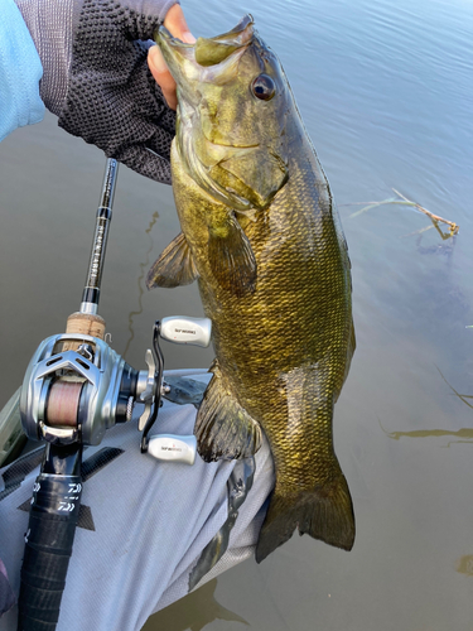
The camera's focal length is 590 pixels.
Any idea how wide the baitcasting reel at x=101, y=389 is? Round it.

11 centimetres

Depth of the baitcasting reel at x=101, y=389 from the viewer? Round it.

33 centimetres

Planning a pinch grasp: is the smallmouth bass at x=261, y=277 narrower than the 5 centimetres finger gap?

no

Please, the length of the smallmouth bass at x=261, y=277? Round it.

32 centimetres

